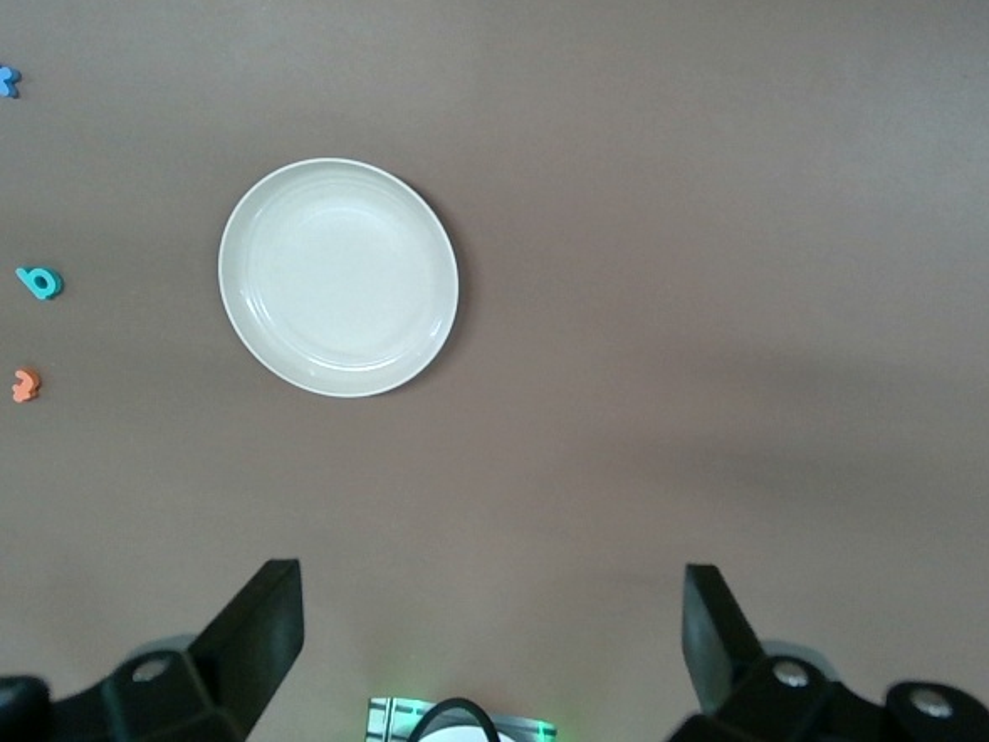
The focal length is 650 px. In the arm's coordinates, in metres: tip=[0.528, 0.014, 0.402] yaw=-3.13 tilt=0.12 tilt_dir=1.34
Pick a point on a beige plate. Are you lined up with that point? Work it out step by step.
Beige plate: at (338, 277)
Where the gripper would land: (538, 301)
Gap right in the picture ~ -0.170 m
Gap up in the picture ~ 0.022 m
Picture right, in the arm's axes = (cos(yaw), sin(yaw)) = (cos(-3.13), sin(-3.13)) = (-1.000, -0.012)
Picture up, in the arm's axes = (-sin(yaw), cos(yaw)) = (0.012, -1.000)
Move = gap right * picture right + gap up * picture up = -0.170 * (-1.000, -0.012) + 0.022 * (0.012, -1.000) = (0.170, -0.020) m
New position = tip + move = (0.528, 0.014) + (0.170, -0.020) = (0.698, -0.006) m
Length of the move = sqrt(0.170**2 + (-0.020)**2) = 0.171 m
Lined up (within 0.02 m)? 0.171 >= 0.02, so no
